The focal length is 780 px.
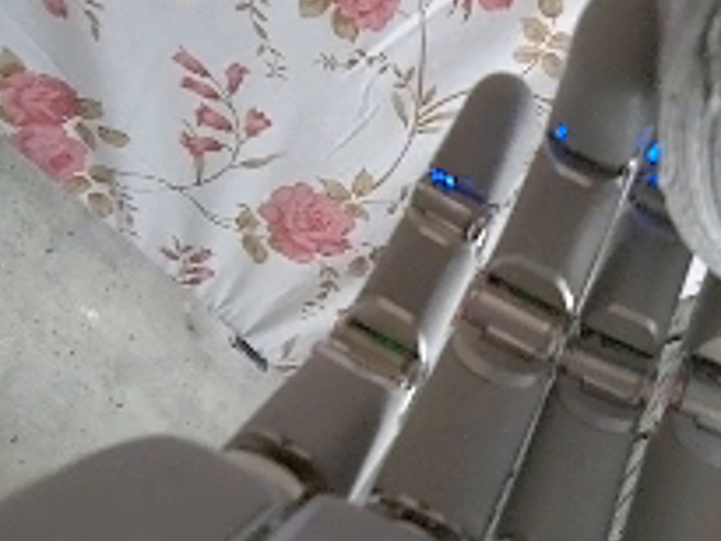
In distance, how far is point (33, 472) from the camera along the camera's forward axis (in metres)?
0.77

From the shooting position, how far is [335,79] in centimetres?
62.5

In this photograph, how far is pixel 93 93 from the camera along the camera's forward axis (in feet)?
2.18

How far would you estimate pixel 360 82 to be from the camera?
0.62 meters

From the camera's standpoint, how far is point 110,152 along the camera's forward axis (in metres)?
0.70

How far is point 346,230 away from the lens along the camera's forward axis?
72.6cm

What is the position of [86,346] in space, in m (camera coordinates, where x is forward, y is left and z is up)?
(0.877, 0.257, -0.076)

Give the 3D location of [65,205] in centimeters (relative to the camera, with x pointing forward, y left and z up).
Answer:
(92.2, 28.2, 5.4)

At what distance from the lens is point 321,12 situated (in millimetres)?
593

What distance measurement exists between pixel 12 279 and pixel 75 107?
0.22 meters

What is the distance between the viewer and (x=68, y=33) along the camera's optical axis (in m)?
0.63

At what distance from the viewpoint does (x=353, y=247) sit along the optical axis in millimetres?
739

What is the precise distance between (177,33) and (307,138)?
0.359 feet

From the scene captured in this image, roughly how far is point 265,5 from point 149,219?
227 millimetres

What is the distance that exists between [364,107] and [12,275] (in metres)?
0.38

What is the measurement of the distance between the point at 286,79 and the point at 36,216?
362mm

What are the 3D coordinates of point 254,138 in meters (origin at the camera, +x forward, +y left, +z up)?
(0.674, 0.073, 0.092)
